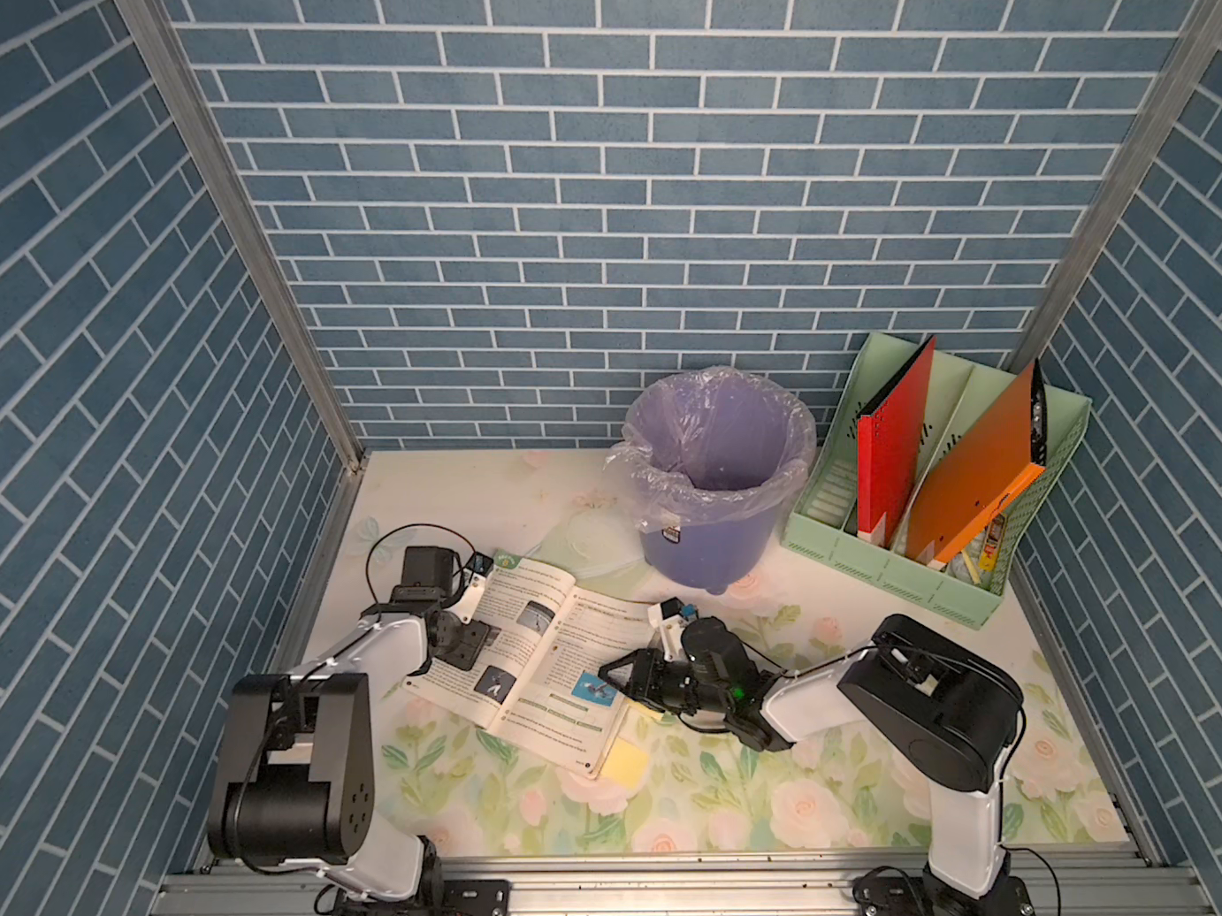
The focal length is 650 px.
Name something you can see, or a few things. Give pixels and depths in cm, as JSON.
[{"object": "lower yellow sticky note", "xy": [626, 765], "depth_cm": 86.5}, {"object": "green file organizer rack", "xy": [952, 395], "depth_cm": 102.8}, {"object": "purple trash bin", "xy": [713, 455], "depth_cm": 104.5}, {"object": "red folder", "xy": [890, 429], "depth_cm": 88.4}, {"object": "orange folder", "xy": [1003, 451], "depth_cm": 80.1}, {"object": "clear plastic bin liner", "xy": [703, 444], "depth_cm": 102.5}]
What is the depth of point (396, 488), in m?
1.186
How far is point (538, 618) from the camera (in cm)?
97.2
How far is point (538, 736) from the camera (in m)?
0.877
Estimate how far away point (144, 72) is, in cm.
75.4
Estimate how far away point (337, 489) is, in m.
1.229
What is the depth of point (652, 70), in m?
0.779
